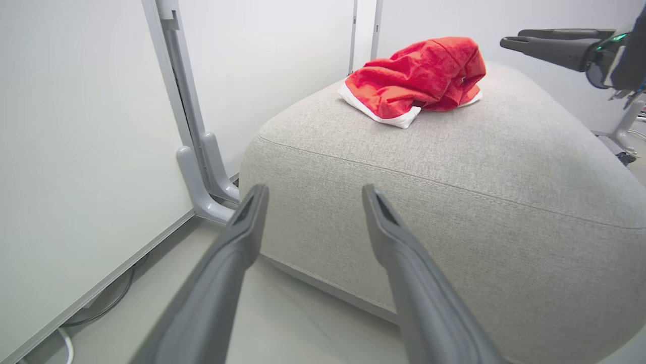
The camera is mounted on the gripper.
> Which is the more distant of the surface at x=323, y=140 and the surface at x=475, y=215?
The surface at x=323, y=140 is the more distant one.
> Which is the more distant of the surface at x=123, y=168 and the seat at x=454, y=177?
The surface at x=123, y=168 is the more distant one.
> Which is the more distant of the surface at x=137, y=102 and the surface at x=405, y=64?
The surface at x=137, y=102 is the more distant one.
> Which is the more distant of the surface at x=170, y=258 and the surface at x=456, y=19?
The surface at x=456, y=19 is the more distant one.
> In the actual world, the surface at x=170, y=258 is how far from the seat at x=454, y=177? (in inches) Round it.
I get 25 inches.
